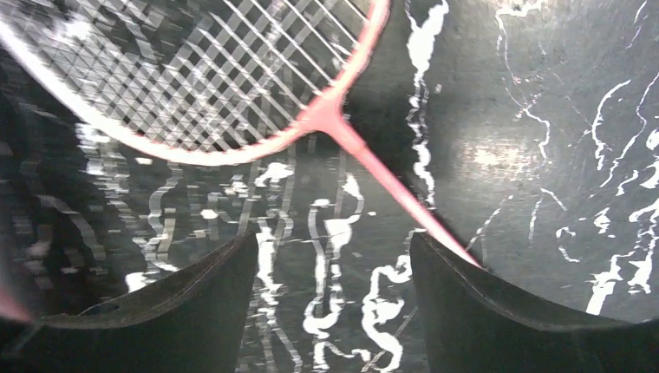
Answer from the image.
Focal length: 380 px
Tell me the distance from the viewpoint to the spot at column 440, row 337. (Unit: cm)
10.6 cm
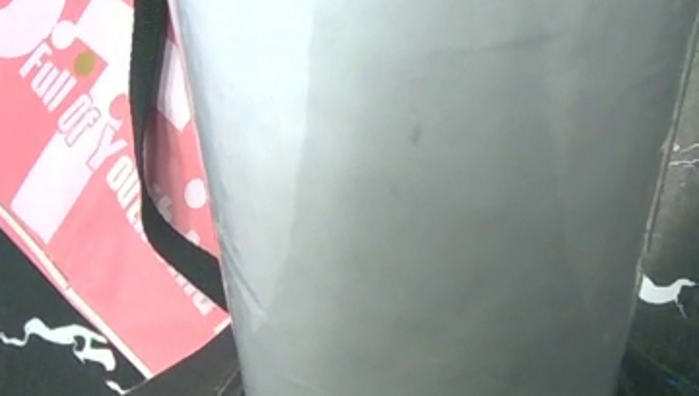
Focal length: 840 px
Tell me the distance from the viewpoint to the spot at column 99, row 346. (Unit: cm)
36.5 cm
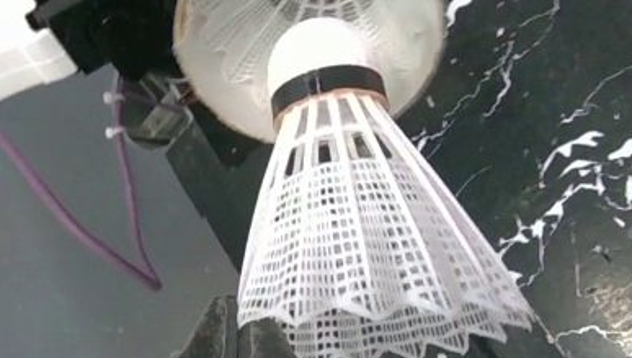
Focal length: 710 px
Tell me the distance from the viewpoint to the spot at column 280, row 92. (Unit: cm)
16.0 cm
